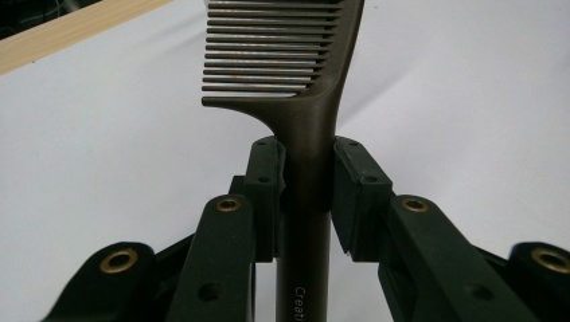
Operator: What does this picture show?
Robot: A black robotic gripper is holding a dark comb by its handle above a white surface.
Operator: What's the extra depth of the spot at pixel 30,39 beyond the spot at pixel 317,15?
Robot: 22.6 cm
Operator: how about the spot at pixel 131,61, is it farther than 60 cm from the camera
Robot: no
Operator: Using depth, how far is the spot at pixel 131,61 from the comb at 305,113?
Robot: 24.5 cm
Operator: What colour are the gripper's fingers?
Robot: Black
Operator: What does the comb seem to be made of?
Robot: It seems to be made of plastic.
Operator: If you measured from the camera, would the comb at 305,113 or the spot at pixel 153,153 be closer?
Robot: the comb at 305,113
